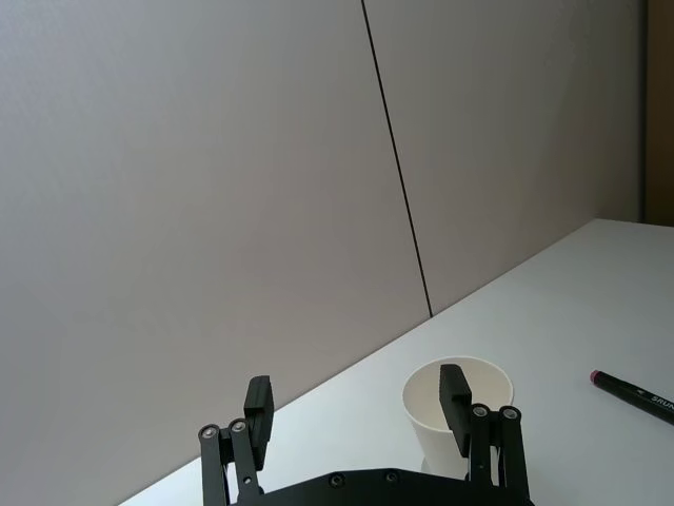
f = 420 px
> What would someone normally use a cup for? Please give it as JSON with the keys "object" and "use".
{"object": "cup", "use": "holding drinks"}
> How much distance separates the camera from the spot at (255, 445), in cm? No need to be exact.
Along the camera's viewing axis, the spot at (255, 445) is 16 cm out.
> What depth would a depth sensor at the camera report for the spot at (138, 154), in cm? No need to be exact.
In camera coordinates, the spot at (138, 154) has a depth of 41 cm.
> How far is the spot at (635, 482) from me, looking through this camera, in cm? No need to be exact.
In camera coordinates, the spot at (635, 482) has a depth of 34 cm.
> Which one is deeper in the image, the spot at (358, 130) or the white paper cup at (490, 393)?
Comparing the spot at (358, 130) and the white paper cup at (490, 393), the more distant object is the spot at (358, 130).
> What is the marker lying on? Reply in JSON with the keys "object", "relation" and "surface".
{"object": "marker", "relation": "on", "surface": "white table"}
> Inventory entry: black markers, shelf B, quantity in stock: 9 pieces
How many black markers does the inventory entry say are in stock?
9 pieces
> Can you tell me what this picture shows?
A black robot gripper is in front of a white cup on a white tabletop, with a dark marker lying to the right and a plain light grey panel behind.
